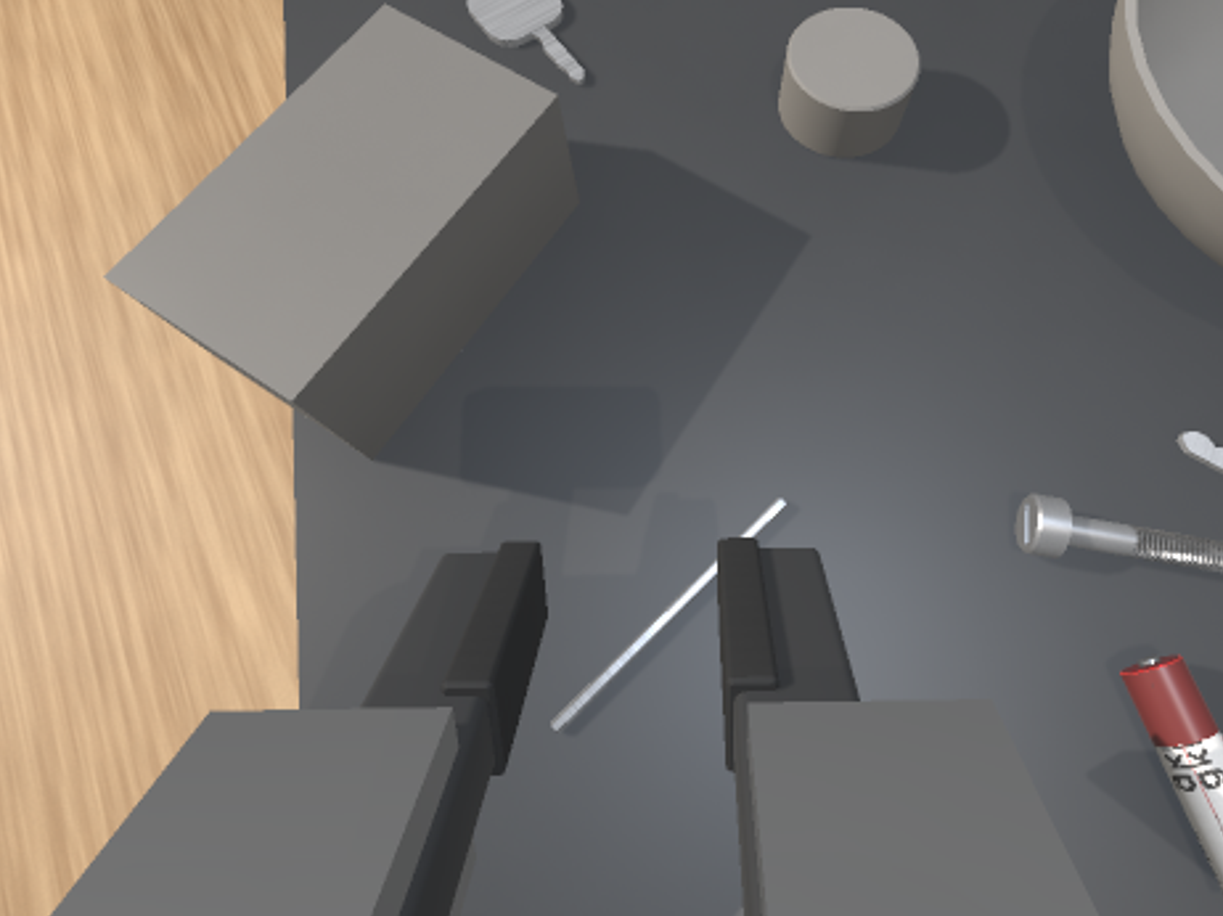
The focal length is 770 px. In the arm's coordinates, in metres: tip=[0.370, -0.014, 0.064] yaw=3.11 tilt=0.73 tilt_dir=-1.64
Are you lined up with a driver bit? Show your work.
Driver bit: at (657, 626)
Where the gripper would land if lowered straight down: (650, 622)
Error right in the image ≈ 0.002 m
Error up in the image ≈ -0.001 m
Image right, in the arm's axes = (cos(yaw), sin(yaw)) = (cos(3.11), sin(3.11)) = (-1.000, 0.032)
Image up, in the arm's axes = (-sin(yaw), cos(yaw)) = (-0.032, -1.000)
Move = error right × image right + error up × image up = 0.002 × (-1.000, 0.032) + (-0.001) × (-0.032, -1.000) = (-0.002, 0.001) m
Goal = tip + move = (0.370, -0.014) + (-0.002, 0.001) = (0.368, -0.013) m
Distance to move = √((-0.002)² + 0.001²) = 0.002 m
Lined up (within 0.02 m)? 0.002 < 0.02, so yes
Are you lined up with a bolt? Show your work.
Bolt: at (1057, 528)
Where the gripper would land if lowered straight down: (650, 622)
Error right in the image ≈ 0.099 m
Error up in the image ≈ 0.019 m
Image right, in the arm's axes = (cos(yaw), sin(yaw)) = (cos(3.11), sin(3.11)) = (-1.000, 0.032)
Image up, in the arm's axes = (-sin(yaw), cos(yaw)) = (-0.032, -1.000)
Move = error right × image right + error up × image up = 0.099 × (-1.000, 0.032) + 0.019 × (-0.032, -1.000) = (-0.100, -0.016) m
Goal = tip + move = (0.370, -0.014) + (-0.100, -0.016) = (0.270, -0.030) m
Distance to move = √((-0.100)² + (-0.016)²) = 0.101 m
Lined up (within 0.02 m)? 0.101 ≥ 0.02, so no
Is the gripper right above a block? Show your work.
Block: at (363, 226)
Where the gripper would land if lowered straight down: (650, 622)
Error right in the image ≈ -0.066 m
Error up in the image ≈ 0.086 m
Image right, in the arm's axes = (cos(yaw), sin(yaw)) = (cos(3.11), sin(3.11)) = (-1.000, 0.032)
Image up, in the arm's axes = (-sin(yaw), cos(yaw)) = (-0.032, -1.000)
Move = error right × image right + error up × image up = -0.066 × (-1.000, 0.032) + 0.086 × (-0.032, -1.000) = (0.063, -0.088) m
Goal = tip + move = (0.370, -0.014) + (0.063, -0.088) = (0.433, -0.102) m
Distance to move = √(0.063² + (-0.088)²) = 0.108 m
Lined up (within 0.02 m)? 0.108 ≥ 0.02, so no
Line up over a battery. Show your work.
Battery: at (1211, 784)
Where the gripper would land if lowered straight down: (650, 622)
Error right in the image ≈ 0.123 m
Error up in the image ≈ -0.037 m
Image right, in the arm's axes = (cos(yaw), sin(yaw)) = (cos(3.11), sin(3.11)) = (-1.000, 0.032)
Image up, in the arm's axes = (-sin(yaw), cos(yaw)) = (-0.032, -1.000)
Move = error right × image right + error up × image up = 0.123 × (-1.000, 0.032) + (-0.037) × (-0.032, -1.000) = (-0.122, 0.041) m
Goal = tip + move = (0.370, -0.014) + (-0.122, 0.041) = (0.248, 0.027) m
Distance to move = √((-0.122)² + 0.041²) = 0.129 m
Lined up to begin with (within 0.02 m)? 0.129 ≥ 0.02, so no
